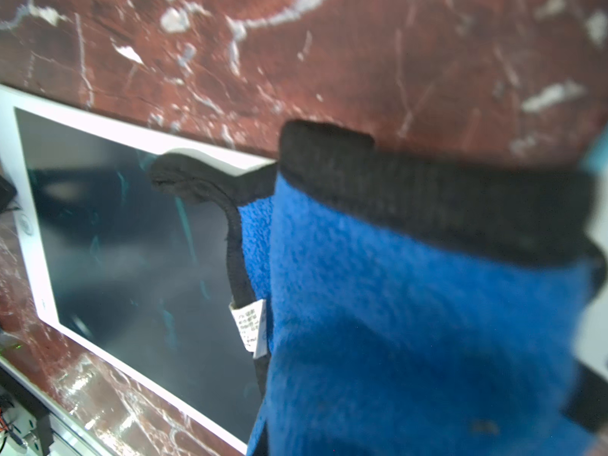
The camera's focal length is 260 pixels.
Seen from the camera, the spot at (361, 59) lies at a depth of 3 inches.
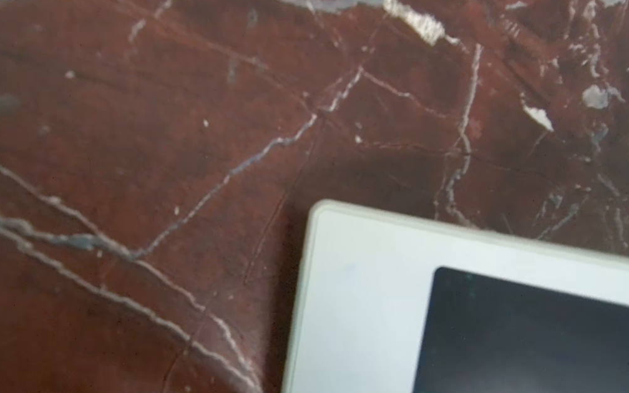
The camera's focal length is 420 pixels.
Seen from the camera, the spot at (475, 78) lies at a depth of 5 inches.
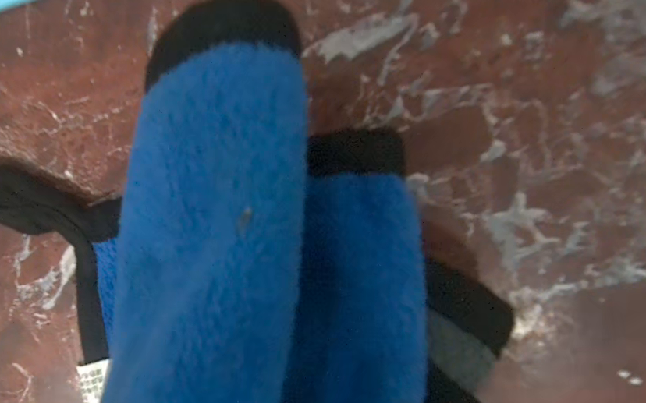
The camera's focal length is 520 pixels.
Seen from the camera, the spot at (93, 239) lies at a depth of 6 inches.
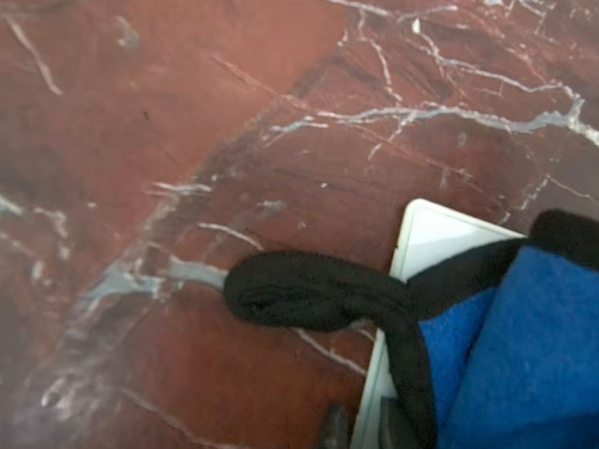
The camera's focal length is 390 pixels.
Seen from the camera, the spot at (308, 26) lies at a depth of 4 inches.
